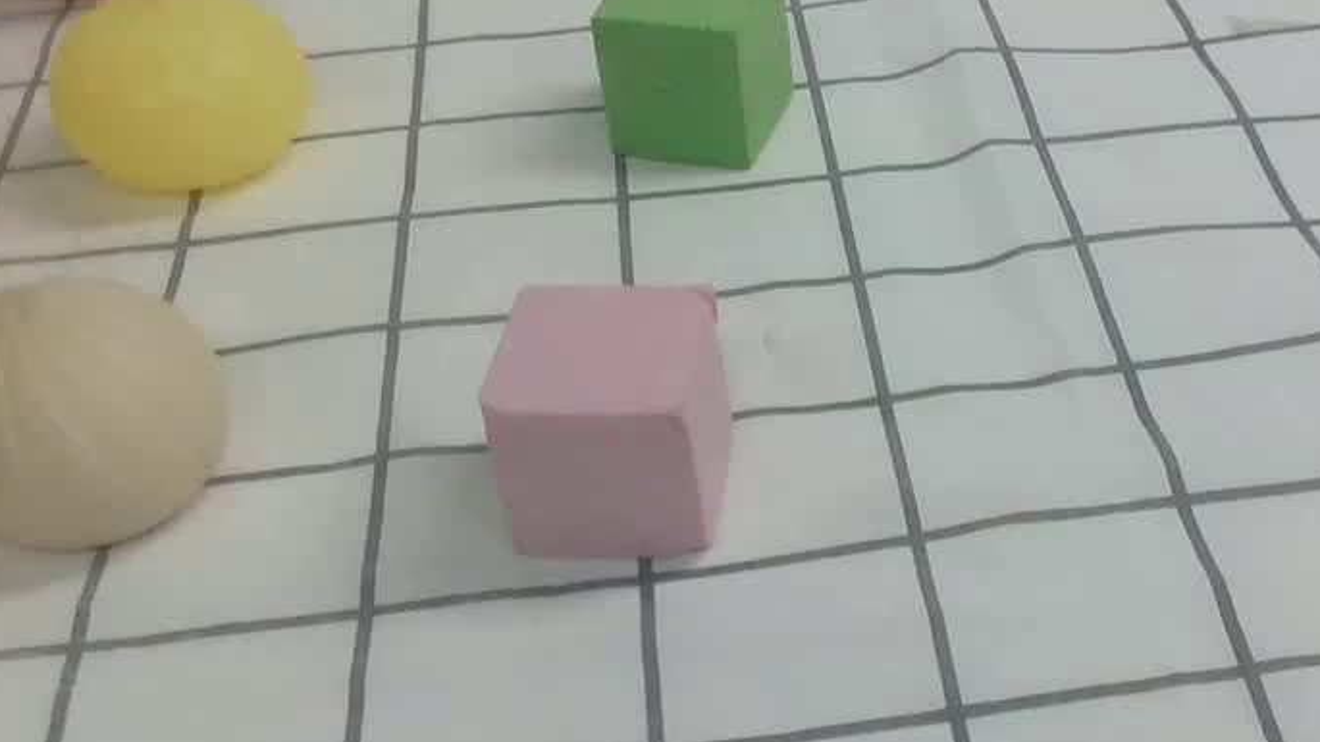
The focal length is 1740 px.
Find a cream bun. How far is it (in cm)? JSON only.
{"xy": [70, 409], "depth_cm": 29.3}
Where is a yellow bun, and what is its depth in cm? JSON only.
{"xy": [180, 87], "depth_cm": 37.6}
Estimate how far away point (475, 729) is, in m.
0.278
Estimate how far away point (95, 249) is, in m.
0.382
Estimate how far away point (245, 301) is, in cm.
36.5
